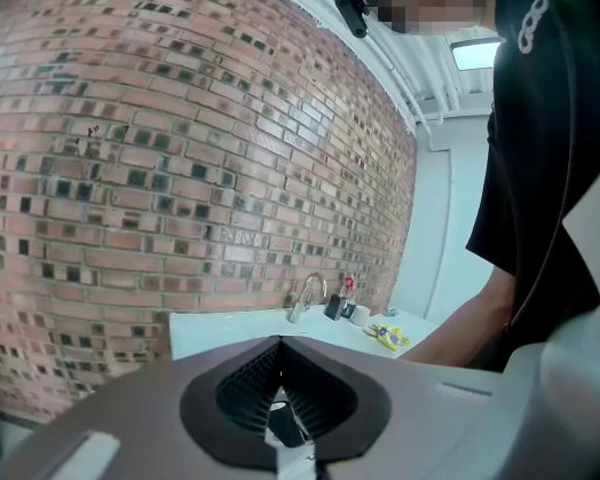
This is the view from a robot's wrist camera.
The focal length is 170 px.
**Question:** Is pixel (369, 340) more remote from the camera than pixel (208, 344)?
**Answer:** Yes.

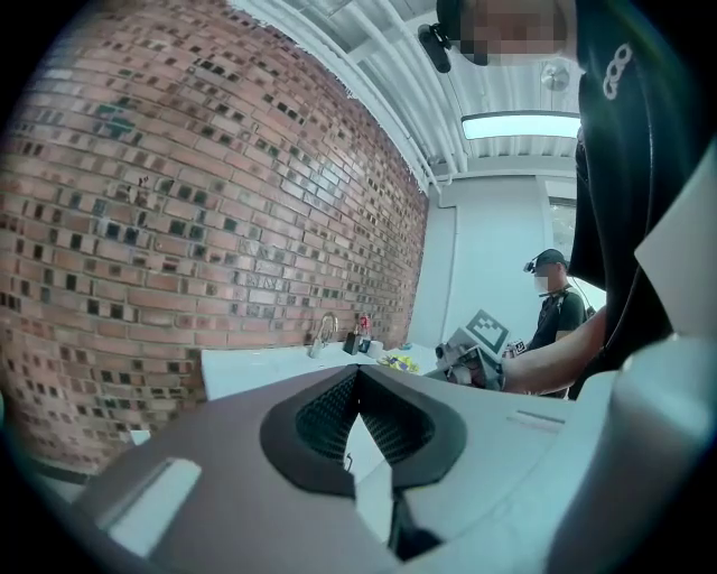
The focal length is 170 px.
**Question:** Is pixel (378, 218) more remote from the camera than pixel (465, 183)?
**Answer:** No.

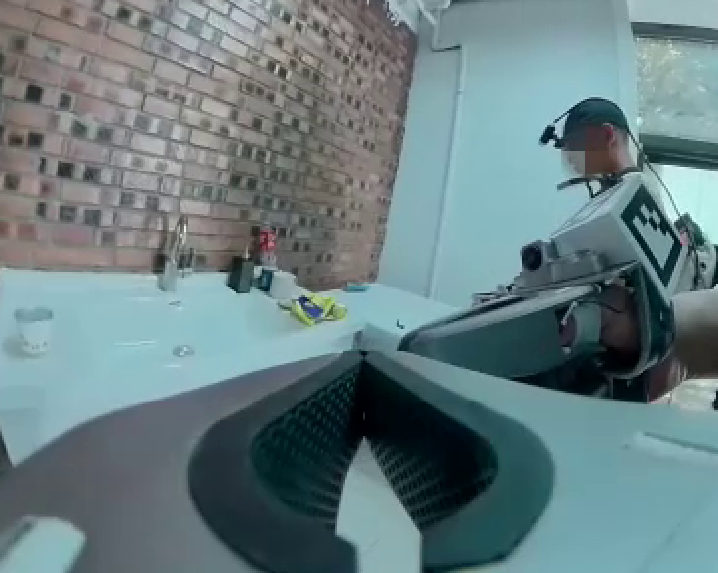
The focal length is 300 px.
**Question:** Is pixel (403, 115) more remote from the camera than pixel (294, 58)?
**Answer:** Yes.

